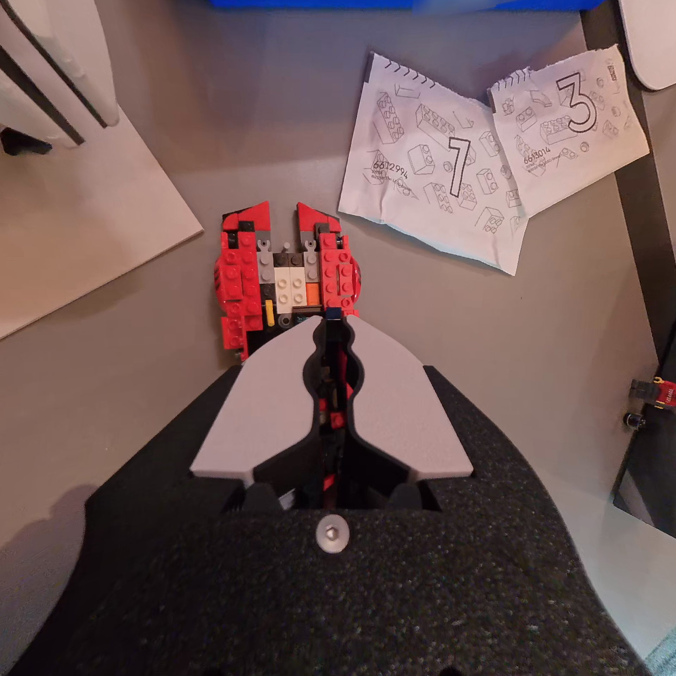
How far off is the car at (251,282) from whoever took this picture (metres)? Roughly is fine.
0.14 metres, roughly.

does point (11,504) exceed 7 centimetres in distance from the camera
Yes

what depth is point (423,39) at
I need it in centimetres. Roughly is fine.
About 17 centimetres.

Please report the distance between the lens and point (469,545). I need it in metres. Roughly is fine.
Somewhere near 0.05 metres.

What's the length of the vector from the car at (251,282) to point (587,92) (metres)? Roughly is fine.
Just about 0.27 metres.

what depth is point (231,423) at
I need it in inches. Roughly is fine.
It's about 3 inches away.

